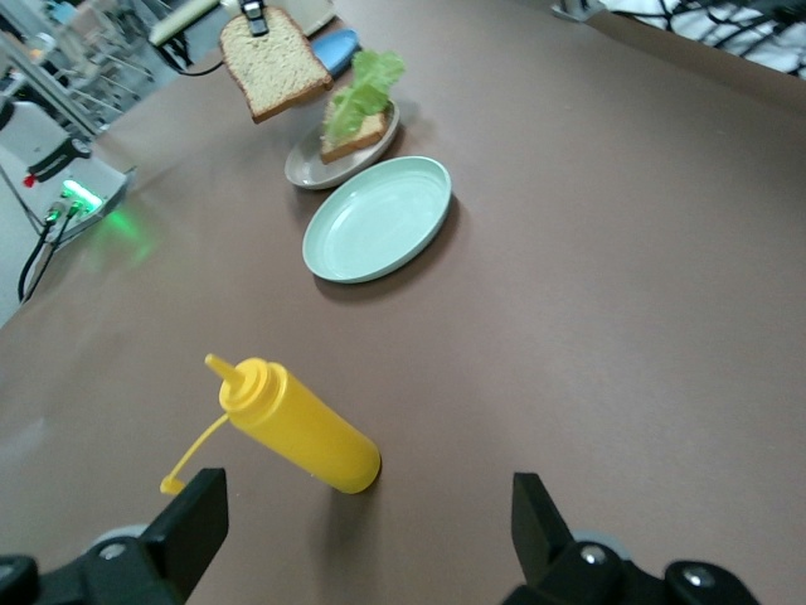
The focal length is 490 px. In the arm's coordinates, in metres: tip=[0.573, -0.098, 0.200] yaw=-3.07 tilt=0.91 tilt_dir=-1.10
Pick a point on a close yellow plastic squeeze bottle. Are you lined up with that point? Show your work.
Close yellow plastic squeeze bottle: pixel (261, 397)
Where the gripper would land, going straight down: (533, 583)
Error right in the image ~ -0.113 m
Error up in the image ~ 0.089 m
Image right, in the arm's axes = (cos(yaw), sin(yaw)) = (cos(-3.07), sin(-3.07)) = (-0.997, -0.072)
Image up, in the arm's axes = (-sin(yaw), cos(yaw)) = (0.072, -0.997)
Move = error right * image right + error up * image up = -0.113 * (-0.997, -0.072) + 0.089 * (0.072, -0.997) = (0.119, -0.081) m
New position = tip + move = (0.573, -0.098) + (0.119, -0.081) = (0.692, -0.179) m
Distance to move = sqrt(0.119**2 + (-0.081)**2) = 0.144 m
Lined up (within 0.02 m)? 0.144 >= 0.02, so no
